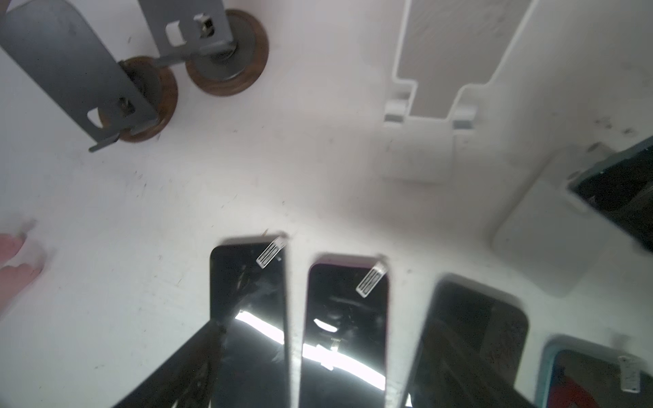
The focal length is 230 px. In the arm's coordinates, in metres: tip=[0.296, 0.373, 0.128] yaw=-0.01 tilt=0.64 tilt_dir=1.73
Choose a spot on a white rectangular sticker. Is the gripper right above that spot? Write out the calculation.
White rectangular sticker: at (377, 271)
Where the gripper would land: (340, 285)
Offset right in the picture: about 0.032 m
Offset up in the picture: about 0.012 m
Picture right, in the arm's axes = (cos(yaw), sin(yaw)) = (cos(-0.01), sin(-0.01)) = (1.000, -0.010)
Picture up, in the arm's axes = (-sin(yaw), cos(yaw)) = (0.010, 1.000)
Move = offset right * picture right + offset up * picture up = 0.032 * (1.000, -0.010) + 0.012 * (0.010, 1.000) = (0.032, 0.012) m
New position = tip + move = (0.296, 0.373) + (0.032, 0.012) = (0.328, 0.385) m
Length of the move = sqrt(0.032^2 + 0.012^2) = 0.034 m
Lined up (within 0.02 m)? 0.034 >= 0.02, so no
